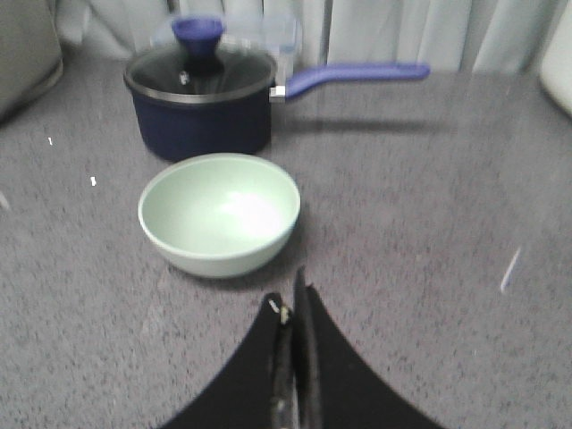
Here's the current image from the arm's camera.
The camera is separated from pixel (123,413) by 11 in.
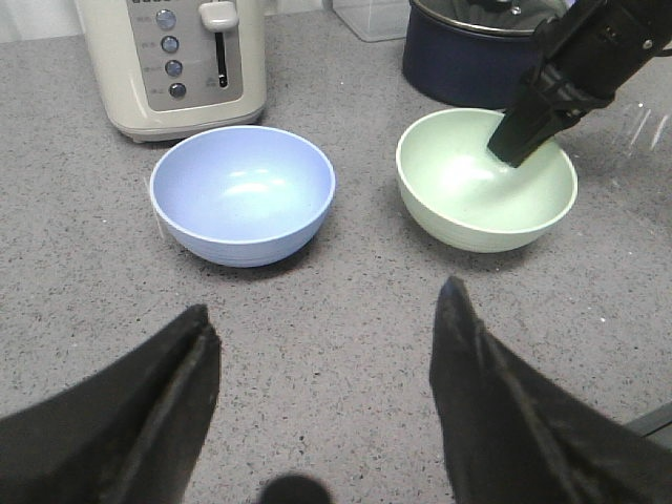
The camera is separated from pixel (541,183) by 17 in.
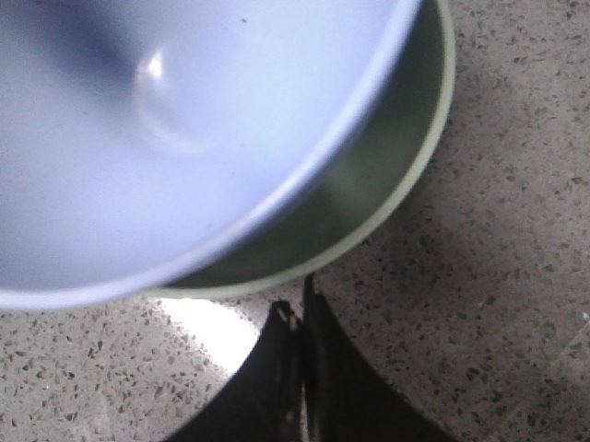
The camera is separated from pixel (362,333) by 6 in.
